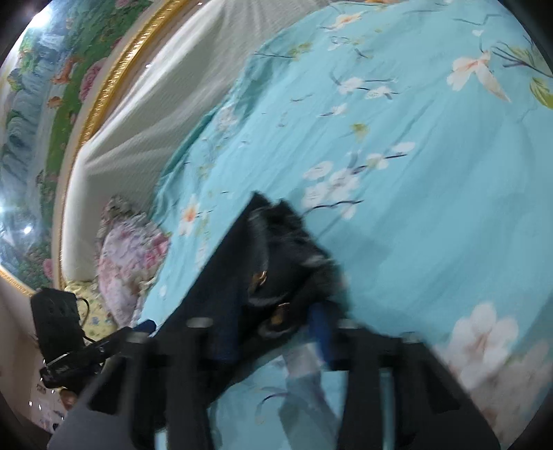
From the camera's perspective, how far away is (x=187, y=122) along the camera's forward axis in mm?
479

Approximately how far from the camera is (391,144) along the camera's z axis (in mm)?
122

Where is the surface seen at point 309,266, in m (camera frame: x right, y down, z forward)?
(0.018, 0.019, 0.104)

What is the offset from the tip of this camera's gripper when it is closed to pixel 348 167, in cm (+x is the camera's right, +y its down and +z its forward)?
(5.5, -8.3, 2.0)

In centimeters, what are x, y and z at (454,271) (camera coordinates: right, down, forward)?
(8.1, 1.9, 6.8)

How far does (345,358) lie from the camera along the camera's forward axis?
6.5cm

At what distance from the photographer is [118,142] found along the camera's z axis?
44.0cm

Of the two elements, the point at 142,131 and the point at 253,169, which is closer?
the point at 253,169

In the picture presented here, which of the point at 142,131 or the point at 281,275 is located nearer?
the point at 281,275

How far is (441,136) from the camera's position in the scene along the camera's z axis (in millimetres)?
91

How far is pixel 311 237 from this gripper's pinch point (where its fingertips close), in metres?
0.046

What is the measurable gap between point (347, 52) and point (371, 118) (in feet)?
0.589

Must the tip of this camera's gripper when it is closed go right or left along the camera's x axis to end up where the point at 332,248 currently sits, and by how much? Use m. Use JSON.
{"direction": "right", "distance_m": 0.037}

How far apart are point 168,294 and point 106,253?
0.339 metres

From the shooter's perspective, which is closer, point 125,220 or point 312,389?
point 312,389

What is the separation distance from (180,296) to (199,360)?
313mm

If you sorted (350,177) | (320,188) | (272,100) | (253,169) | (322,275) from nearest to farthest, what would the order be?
(322,275) < (350,177) < (320,188) < (253,169) < (272,100)

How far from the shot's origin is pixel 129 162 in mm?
474

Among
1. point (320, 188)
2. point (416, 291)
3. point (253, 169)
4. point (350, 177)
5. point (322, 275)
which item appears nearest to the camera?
point (416, 291)

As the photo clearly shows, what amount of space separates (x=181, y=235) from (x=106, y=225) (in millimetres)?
322

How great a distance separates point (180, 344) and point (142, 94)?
0.625 metres

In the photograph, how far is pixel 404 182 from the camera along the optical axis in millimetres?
107

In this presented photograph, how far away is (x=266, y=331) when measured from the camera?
0.112 m

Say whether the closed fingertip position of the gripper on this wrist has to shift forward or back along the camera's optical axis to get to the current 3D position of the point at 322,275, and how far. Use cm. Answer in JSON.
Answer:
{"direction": "back", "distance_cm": 2.5}

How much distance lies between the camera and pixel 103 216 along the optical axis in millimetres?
496

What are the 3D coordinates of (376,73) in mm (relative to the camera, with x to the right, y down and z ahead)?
(107, -161, 158)
